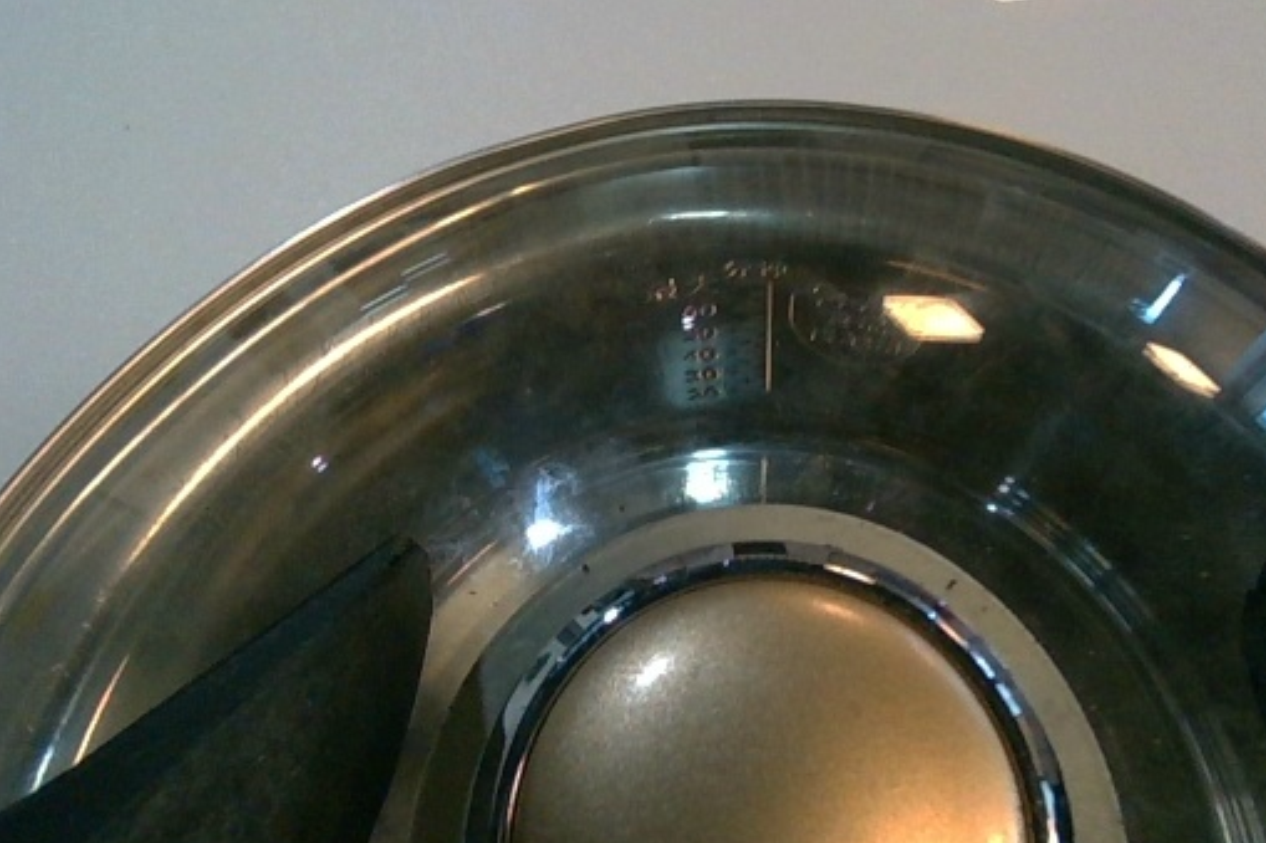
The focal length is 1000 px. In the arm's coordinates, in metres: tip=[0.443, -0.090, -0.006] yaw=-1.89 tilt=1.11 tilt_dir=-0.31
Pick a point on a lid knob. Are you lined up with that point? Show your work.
Lid knob: at (772, 779)
Going straight down, the gripper lands at: (831, 579)
Error right in the image: about -0.006 m
Error up in the image: about -0.021 m
Image right, in the arm's axes = (cos(yaw), sin(yaw)) = (cos(-1.89), sin(-1.89)) = (-0.314, -0.949)
Image up, in the arm's axes = (-sin(yaw), cos(yaw)) = (0.949, -0.314)
Move = error right * image right + error up * image up = -0.006 * (-0.314, -0.949) + (-0.021) * (0.949, -0.314) = (-0.018, 0.012) m
New position = tip + move = (0.443, -0.090) + (-0.018, 0.012) = (0.425, -0.078) m
Distance to move = sqrt((-0.018)^2 + 0.012^2) = 0.022 m
Lined up (within 0.02 m)? 0.022 >= 0.02, so no
